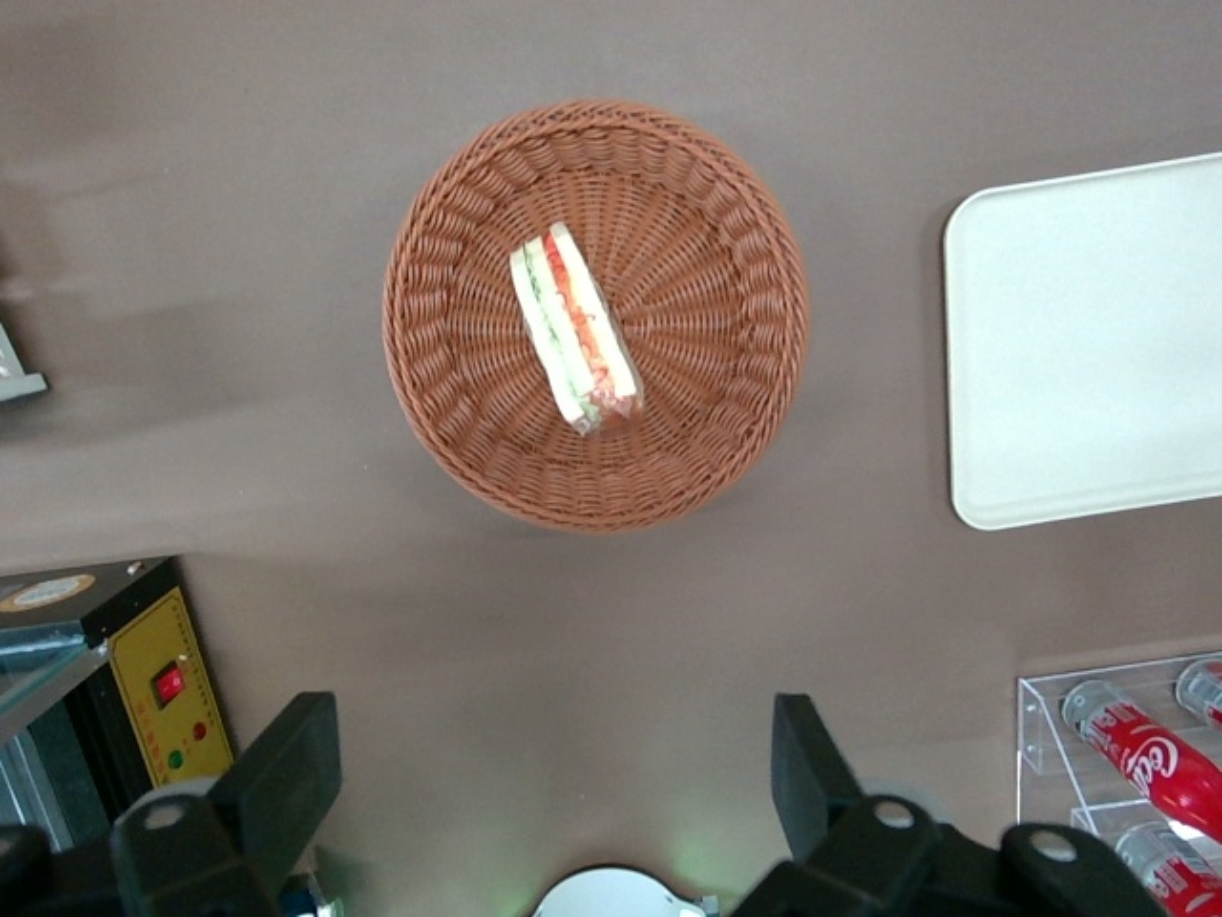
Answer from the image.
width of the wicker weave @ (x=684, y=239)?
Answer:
~28.6 cm
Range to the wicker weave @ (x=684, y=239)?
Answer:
~53.1 cm
